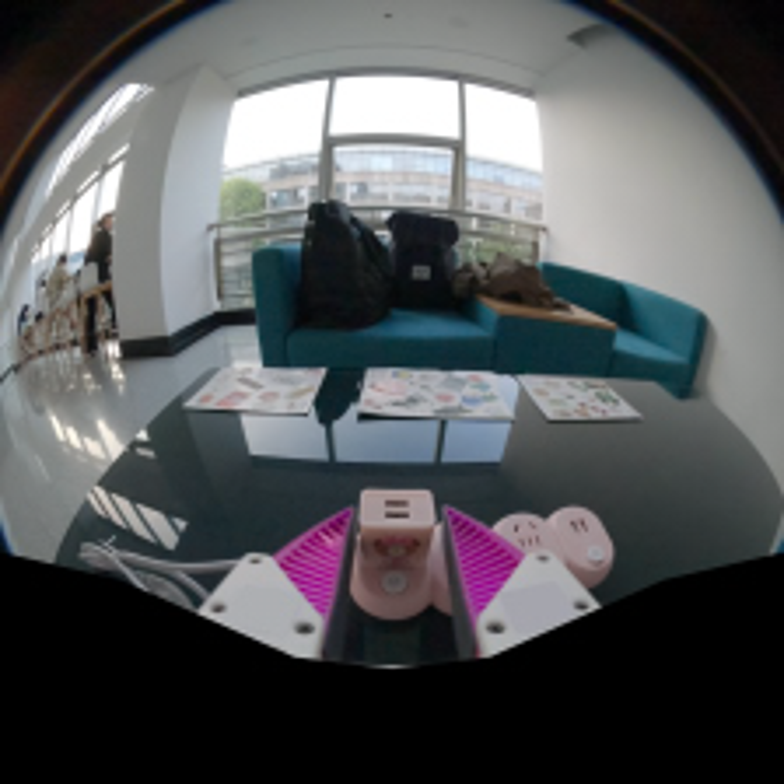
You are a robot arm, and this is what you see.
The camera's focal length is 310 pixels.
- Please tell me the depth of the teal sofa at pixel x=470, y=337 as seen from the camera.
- Approximately 84 cm.
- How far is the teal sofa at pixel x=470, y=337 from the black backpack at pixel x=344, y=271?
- Approximately 40 cm.
